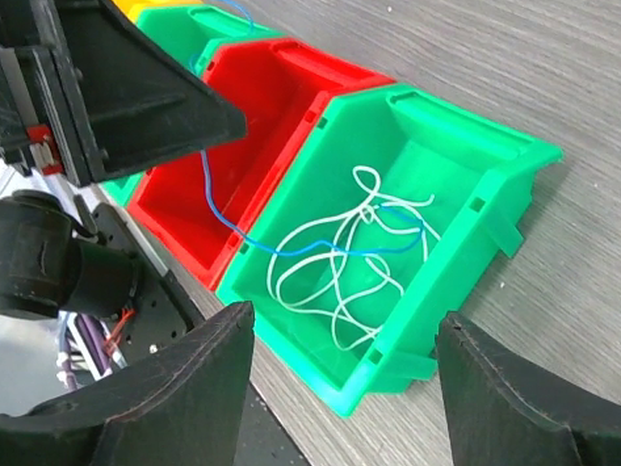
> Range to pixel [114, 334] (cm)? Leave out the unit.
45.9
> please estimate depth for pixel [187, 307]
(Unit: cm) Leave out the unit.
43.9
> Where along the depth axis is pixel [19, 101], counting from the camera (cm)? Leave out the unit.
20.5
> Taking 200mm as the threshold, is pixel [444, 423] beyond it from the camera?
Yes.
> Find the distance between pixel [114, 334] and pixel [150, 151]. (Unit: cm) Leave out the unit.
28.4
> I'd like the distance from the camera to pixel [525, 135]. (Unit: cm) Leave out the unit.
28.3
